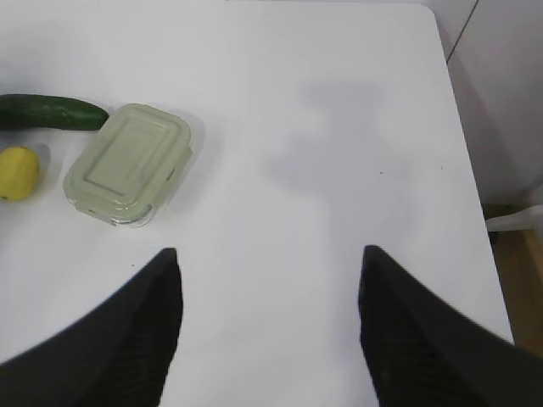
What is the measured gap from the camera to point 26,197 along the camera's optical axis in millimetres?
505

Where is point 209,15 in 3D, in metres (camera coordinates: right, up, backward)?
(-0.099, 0.270, -0.656)

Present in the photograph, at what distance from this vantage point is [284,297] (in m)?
0.454

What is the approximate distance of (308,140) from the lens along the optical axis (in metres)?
0.551

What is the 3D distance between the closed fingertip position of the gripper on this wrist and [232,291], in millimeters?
349

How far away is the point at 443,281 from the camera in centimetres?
46.5

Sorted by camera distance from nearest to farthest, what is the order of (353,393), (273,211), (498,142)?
(353,393) → (273,211) → (498,142)

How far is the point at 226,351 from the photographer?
42.8 centimetres

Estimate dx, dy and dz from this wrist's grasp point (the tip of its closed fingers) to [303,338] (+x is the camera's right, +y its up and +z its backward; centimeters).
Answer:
(3.2, -13.2, -31.3)

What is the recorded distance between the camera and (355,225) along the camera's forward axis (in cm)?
49.5

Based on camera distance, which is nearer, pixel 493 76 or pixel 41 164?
pixel 41 164

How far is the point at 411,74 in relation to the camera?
0.607m

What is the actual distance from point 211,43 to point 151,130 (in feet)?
0.700

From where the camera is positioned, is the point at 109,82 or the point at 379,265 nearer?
the point at 379,265

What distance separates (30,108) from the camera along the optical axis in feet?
1.718

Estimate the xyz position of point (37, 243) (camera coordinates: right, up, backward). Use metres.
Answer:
(-0.269, -0.064, -0.479)

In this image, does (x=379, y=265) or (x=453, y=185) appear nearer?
(x=379, y=265)

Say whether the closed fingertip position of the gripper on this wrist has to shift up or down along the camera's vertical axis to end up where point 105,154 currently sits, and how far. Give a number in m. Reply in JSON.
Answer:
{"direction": "up", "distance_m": 0.062}

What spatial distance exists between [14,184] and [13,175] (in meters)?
0.011

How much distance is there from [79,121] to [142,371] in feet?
1.664

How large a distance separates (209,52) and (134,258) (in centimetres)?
32.4

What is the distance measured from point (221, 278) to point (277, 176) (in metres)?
0.145

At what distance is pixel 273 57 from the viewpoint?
24.33 inches

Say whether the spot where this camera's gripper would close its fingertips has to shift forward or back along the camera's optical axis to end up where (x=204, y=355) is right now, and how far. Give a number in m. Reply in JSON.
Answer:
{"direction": "forward", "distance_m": 0.305}

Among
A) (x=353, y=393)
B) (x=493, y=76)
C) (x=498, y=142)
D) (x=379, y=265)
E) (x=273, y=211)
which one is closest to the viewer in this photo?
(x=379, y=265)

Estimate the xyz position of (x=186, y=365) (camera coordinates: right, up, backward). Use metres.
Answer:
(-0.088, -0.178, -0.421)

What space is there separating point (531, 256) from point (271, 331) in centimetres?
102.5
